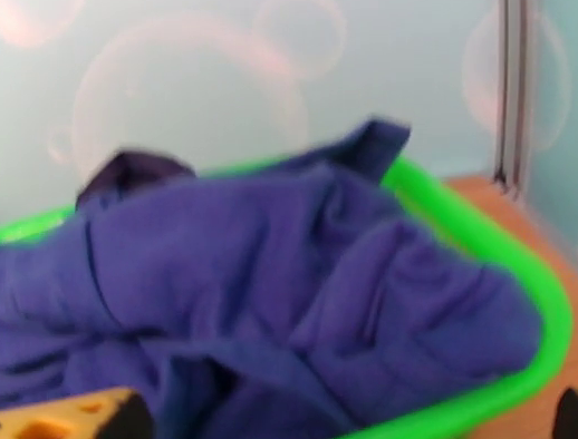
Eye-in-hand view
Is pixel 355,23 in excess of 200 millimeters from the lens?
yes
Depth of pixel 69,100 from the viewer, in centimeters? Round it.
49 centimeters
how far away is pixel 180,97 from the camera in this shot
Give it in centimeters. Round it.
49 centimeters
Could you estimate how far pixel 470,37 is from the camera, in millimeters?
477 millimeters
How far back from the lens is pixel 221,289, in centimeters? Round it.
19 centimeters
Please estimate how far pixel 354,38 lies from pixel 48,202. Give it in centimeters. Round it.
42 centimeters
